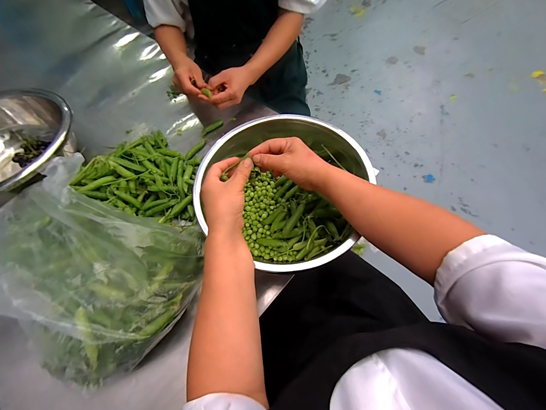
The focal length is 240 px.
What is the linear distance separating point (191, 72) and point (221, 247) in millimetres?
476

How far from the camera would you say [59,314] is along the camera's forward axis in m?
0.362

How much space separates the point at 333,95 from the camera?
1.512 metres

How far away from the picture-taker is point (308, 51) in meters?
1.676

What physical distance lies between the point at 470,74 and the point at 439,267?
1.789 m

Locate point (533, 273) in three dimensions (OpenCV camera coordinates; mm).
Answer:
(245, 64, 229)

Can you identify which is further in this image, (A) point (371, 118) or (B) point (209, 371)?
(A) point (371, 118)

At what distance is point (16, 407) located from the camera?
0.401m

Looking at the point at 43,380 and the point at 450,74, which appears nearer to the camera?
the point at 43,380

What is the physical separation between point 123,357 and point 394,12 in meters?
2.457

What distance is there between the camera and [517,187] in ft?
3.824

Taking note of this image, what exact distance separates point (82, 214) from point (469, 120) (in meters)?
1.735

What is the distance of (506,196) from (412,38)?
1.149 m

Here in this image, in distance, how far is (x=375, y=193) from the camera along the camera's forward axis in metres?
0.330

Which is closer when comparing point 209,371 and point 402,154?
point 209,371

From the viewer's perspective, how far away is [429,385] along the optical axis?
19.5cm

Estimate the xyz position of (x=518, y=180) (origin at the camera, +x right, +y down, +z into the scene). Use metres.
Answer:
(1.195, -0.118, 1.190)

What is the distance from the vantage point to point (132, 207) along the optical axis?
529 mm

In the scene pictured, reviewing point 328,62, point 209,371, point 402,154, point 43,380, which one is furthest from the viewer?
point 328,62

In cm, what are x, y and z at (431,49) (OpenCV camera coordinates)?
(101.1, -99.1, 156.3)

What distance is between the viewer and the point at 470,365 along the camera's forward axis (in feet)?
0.660

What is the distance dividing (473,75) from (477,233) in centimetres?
175.2

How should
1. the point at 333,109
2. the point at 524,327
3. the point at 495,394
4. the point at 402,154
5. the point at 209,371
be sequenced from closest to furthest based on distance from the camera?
the point at 495,394
the point at 524,327
the point at 209,371
the point at 402,154
the point at 333,109
